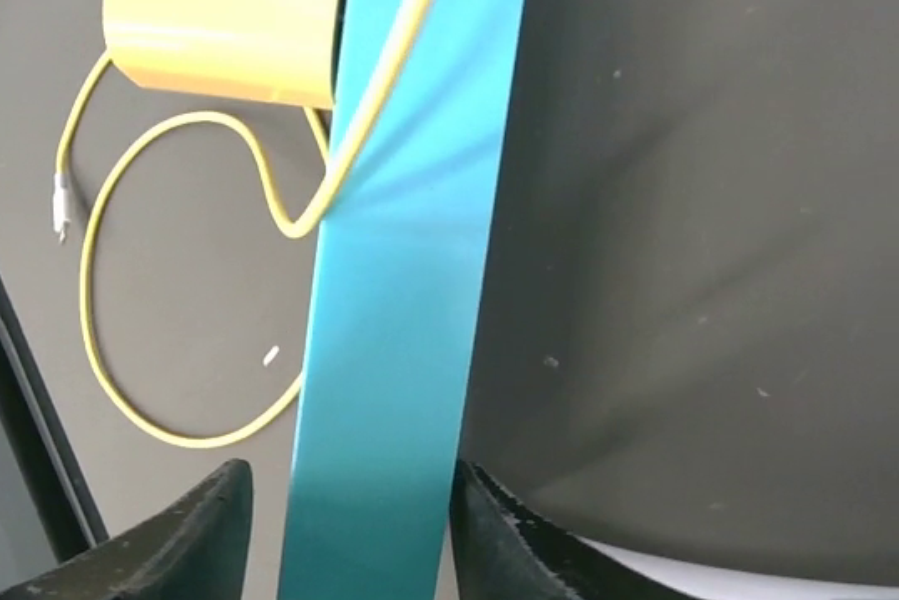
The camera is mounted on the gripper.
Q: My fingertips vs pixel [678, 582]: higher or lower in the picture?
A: higher
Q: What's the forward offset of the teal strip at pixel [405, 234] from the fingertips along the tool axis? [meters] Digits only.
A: 0.020
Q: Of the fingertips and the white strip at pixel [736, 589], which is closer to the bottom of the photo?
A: the white strip at pixel [736, 589]
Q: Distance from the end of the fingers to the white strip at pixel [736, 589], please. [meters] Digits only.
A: 0.087
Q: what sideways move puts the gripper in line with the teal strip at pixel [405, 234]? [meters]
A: right by 0.011
